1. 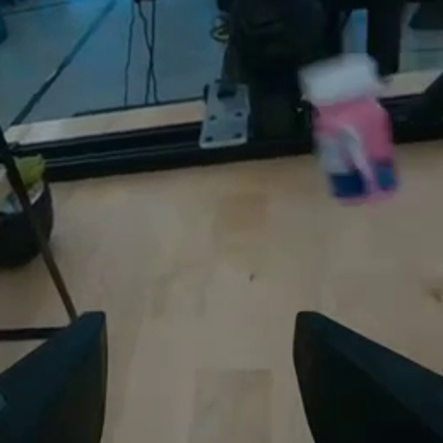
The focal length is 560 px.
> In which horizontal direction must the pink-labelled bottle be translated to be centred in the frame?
Left
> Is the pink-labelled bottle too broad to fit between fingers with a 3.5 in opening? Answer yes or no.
No
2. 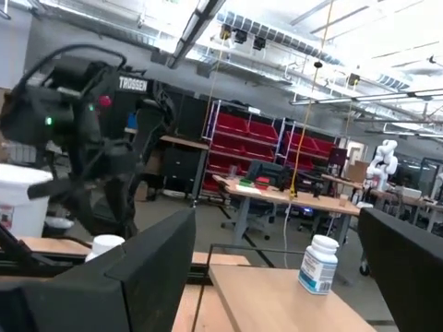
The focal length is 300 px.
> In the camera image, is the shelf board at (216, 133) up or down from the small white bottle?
Up
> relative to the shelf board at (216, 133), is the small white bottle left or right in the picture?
Right
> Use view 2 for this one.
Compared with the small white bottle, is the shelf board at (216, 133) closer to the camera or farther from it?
Farther
